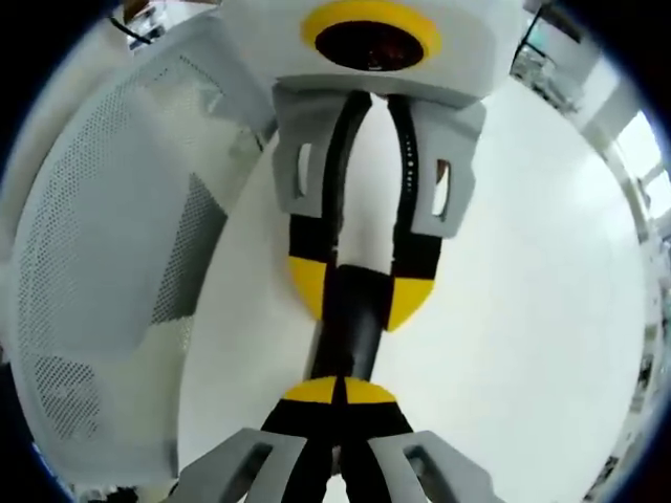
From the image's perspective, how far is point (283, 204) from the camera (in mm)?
100

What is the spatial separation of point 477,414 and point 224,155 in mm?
1183

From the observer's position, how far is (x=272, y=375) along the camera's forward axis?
13.6 cm

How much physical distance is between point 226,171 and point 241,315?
1.073 m

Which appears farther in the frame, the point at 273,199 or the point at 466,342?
the point at 273,199

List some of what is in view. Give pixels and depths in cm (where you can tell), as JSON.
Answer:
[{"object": "chair", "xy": [100, 252]}, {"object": "remote", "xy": [350, 334], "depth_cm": 12.8}]

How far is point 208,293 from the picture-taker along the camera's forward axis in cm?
14.9

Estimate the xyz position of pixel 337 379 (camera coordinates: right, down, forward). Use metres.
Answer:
(0.000, 0.061, 0.110)

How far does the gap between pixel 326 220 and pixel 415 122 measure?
60 mm

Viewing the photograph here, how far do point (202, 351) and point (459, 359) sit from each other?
0.194 metres

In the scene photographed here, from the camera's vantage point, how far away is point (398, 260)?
10.4cm

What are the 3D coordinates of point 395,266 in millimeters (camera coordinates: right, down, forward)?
(28, -1, 106)

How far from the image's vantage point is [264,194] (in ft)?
0.552

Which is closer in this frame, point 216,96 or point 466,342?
point 466,342

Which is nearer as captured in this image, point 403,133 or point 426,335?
point 403,133

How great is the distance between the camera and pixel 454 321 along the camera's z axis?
0.144 meters

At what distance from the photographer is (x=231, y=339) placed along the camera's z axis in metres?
0.142

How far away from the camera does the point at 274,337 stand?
0.142 m
